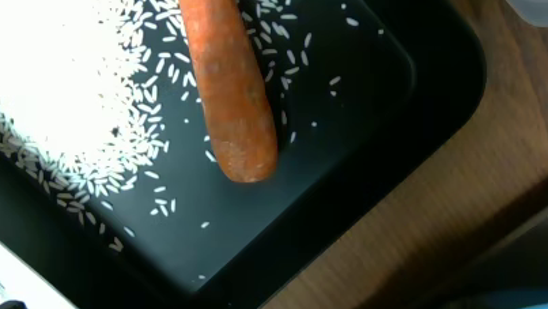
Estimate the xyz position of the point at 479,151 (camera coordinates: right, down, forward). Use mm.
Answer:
(101, -1, 227)

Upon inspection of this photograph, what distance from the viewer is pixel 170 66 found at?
0.642 ft

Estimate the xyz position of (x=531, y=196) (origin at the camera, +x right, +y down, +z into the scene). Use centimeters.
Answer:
(13.0, 2.2, 23.5)

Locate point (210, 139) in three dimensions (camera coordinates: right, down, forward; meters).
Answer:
(-0.030, -0.007, 0.205)

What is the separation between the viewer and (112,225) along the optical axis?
0.20m

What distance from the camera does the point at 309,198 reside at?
21.4 cm

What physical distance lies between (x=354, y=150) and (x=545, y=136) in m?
0.10

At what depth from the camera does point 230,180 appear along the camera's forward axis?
0.21 m

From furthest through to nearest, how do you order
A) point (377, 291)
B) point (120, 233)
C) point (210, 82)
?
point (377, 291)
point (120, 233)
point (210, 82)

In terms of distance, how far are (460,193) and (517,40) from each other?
7.7 centimetres

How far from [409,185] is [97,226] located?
0.15m

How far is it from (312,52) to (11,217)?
0.488 ft

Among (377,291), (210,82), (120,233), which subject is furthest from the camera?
(377,291)

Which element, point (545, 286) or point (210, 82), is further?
point (545, 286)

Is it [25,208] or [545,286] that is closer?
[25,208]

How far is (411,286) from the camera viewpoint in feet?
0.77

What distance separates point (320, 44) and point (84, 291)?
0.15 meters

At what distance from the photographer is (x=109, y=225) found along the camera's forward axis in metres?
0.20

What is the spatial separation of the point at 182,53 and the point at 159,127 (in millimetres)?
35

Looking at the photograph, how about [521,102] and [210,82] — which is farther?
[521,102]

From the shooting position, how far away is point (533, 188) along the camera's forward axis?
23.5 cm

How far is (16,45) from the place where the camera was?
0.18m

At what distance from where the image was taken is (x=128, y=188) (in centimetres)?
20.3
